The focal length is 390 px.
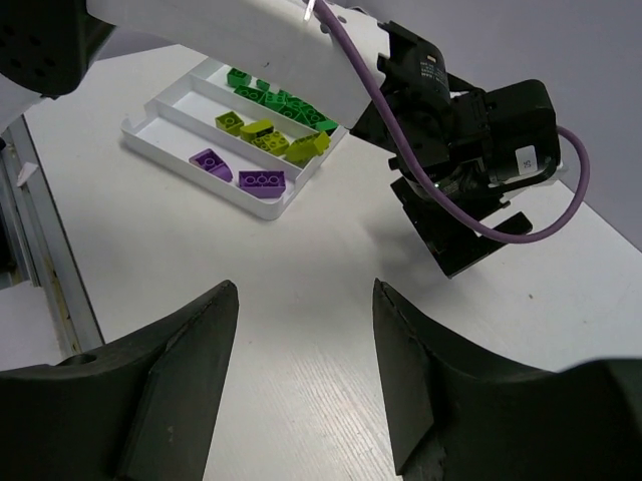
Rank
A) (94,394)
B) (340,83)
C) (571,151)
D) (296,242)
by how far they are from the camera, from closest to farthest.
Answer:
1. (94,394)
2. (340,83)
3. (296,242)
4. (571,151)

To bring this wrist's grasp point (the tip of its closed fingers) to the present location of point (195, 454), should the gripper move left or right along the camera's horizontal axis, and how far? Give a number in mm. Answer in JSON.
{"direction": "left", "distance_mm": 27}

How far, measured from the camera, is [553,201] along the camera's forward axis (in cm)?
61.8

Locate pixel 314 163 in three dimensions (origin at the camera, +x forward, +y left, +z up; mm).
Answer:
(568, 10, 119)

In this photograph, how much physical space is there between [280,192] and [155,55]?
1.302 feet

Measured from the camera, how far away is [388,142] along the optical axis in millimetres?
299

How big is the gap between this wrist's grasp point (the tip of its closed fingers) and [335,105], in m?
0.178

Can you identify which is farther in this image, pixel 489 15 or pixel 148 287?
pixel 489 15

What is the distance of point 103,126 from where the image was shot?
0.593 meters

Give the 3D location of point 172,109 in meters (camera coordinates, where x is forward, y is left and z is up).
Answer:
(0.597, 0.228, 0.209)

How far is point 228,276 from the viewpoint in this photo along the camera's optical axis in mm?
482

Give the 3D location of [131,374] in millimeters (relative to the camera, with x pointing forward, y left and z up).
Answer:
(68, 33, -22)

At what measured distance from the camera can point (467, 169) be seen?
334 millimetres

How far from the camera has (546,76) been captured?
1.979 feet

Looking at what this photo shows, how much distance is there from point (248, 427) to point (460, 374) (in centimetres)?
37.8

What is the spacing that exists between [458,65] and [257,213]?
1.622 ft

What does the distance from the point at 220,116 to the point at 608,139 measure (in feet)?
1.883

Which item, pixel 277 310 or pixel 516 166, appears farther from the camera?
pixel 277 310

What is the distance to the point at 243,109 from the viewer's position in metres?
0.631

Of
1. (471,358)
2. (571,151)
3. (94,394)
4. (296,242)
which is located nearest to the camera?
(94,394)

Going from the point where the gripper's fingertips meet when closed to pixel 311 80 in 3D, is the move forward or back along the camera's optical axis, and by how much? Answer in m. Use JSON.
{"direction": "forward", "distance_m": 0.118}

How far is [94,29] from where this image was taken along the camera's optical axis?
0.251 m

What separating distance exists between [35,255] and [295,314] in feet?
1.062

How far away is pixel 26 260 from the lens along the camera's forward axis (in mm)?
463

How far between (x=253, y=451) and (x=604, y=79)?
652 millimetres

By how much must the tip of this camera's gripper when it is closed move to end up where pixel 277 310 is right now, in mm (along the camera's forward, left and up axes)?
(317, 46, -59)
